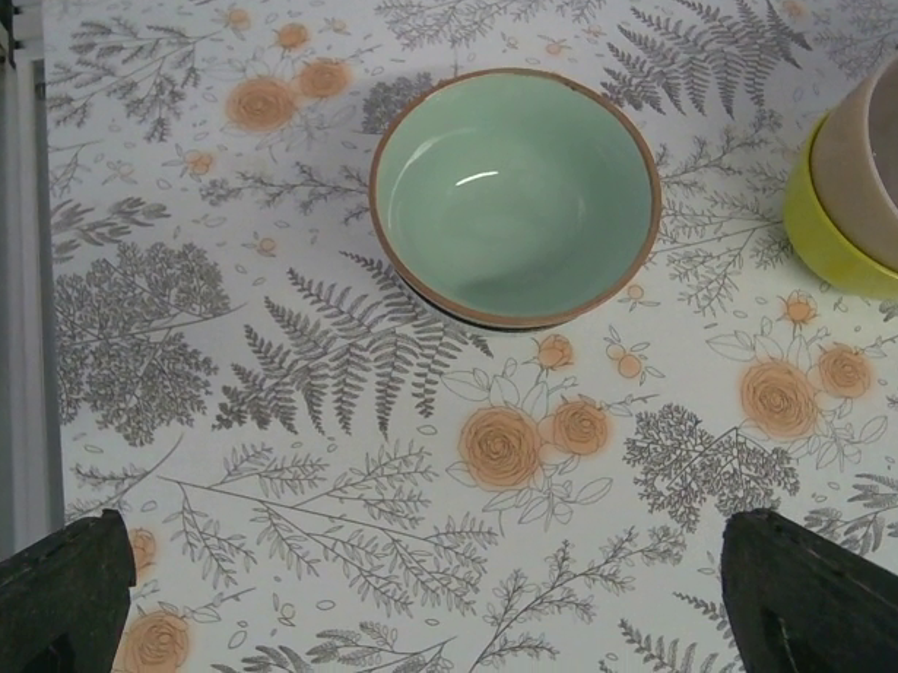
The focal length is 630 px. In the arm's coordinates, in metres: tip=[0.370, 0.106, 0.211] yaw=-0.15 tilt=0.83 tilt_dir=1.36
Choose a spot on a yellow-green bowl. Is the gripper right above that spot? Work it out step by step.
Yellow-green bowl: pixel (857, 275)
Going straight down, the gripper lands at: (399, 573)
Gap right in the picture ≈ 0.223 m
Gap up in the picture ≈ 0.131 m
Picture right, in the arm's axes = (cos(yaw), sin(yaw)) = (cos(-0.15), sin(-0.15)) = (0.989, -0.149)
Picture up, in the arm's axes = (-sin(yaw), cos(yaw)) = (0.149, 0.989)
Move = gap right × picture right + gap up × picture up = 0.223 × (0.989, -0.149) + 0.131 × (0.149, 0.989) = (0.240, 0.096) m
New position = tip + move = (0.370, 0.106) + (0.240, 0.096) = (0.610, 0.202) m
Length of the move = √(0.240² + 0.096²) = 0.258 m
Lined up (within 0.02 m)? 0.258 ≥ 0.02, so no
